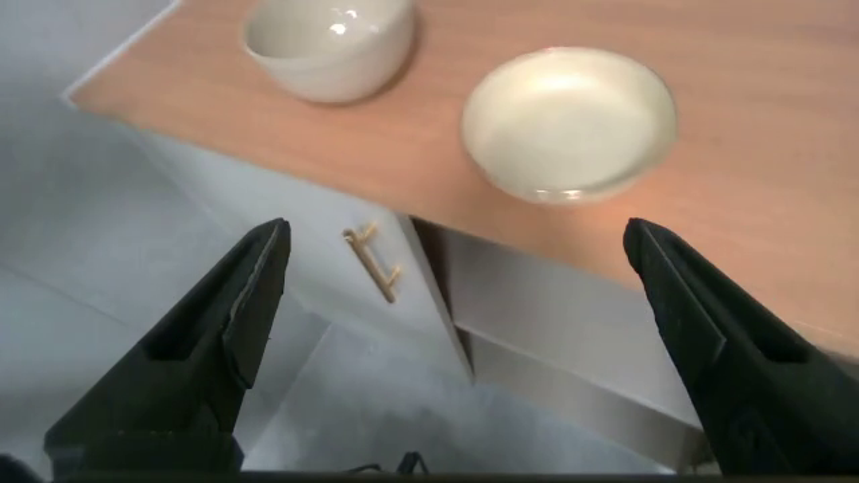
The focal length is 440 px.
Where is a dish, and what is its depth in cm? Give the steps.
Position in the image: (567, 121)
Edge pixels: (461, 126), (677, 126)
Apparent size = 677 - 461 = 216 px
True size ~ 14.3 cm
Distance from the camera = focal length * true size / apparent size = 440 * 14.3 / 216 = 29.1 cm
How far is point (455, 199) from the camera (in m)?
0.30
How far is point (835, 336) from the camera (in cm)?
21.2
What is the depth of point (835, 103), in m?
0.29
